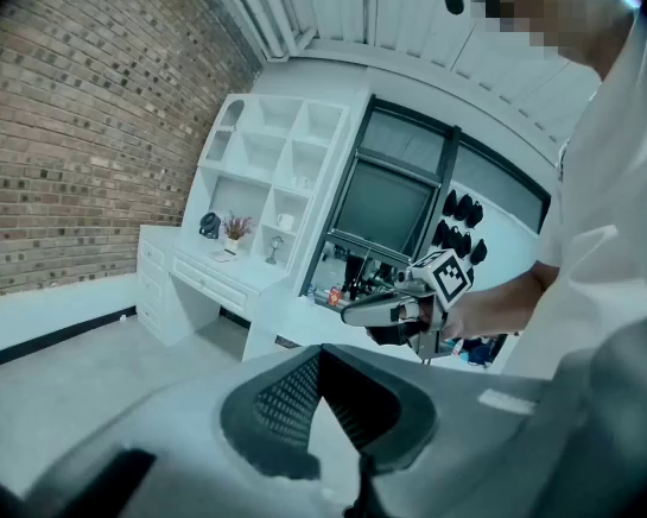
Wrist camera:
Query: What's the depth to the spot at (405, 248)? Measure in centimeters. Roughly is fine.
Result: Maybe 173 cm.
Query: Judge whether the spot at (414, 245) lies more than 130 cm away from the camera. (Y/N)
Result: Y
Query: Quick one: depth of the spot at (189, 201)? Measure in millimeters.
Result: Somewhere near 1164 mm.
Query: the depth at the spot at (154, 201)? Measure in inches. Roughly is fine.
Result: Close to 38 in.
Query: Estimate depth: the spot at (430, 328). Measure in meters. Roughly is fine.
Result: About 0.22 m.
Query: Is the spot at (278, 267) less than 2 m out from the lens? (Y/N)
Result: Y
